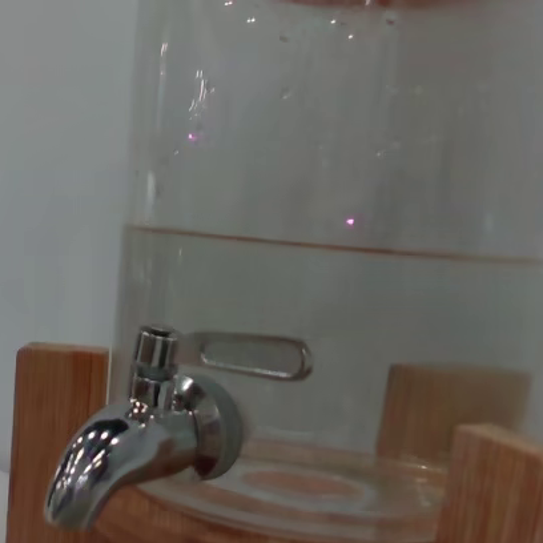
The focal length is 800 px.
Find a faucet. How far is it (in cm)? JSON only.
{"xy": [177, 422], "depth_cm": 23.6}
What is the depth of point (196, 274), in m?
0.253
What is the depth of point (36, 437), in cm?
30.4
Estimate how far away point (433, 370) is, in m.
0.257
